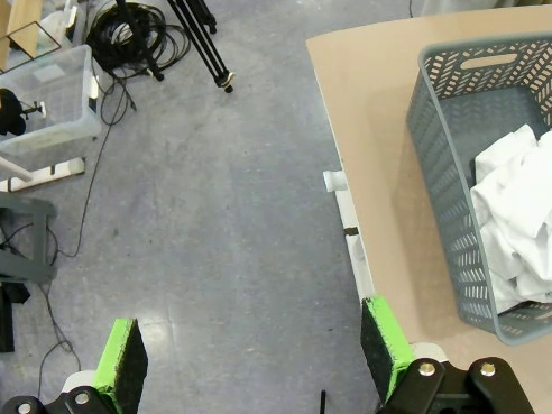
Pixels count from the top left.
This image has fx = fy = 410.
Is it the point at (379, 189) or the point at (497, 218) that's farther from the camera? The point at (379, 189)
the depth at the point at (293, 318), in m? 1.30 m
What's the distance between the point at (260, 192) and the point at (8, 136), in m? 1.15 m
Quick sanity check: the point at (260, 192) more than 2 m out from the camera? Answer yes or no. No
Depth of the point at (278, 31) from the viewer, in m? 1.53 m
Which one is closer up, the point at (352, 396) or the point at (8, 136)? The point at (352, 396)
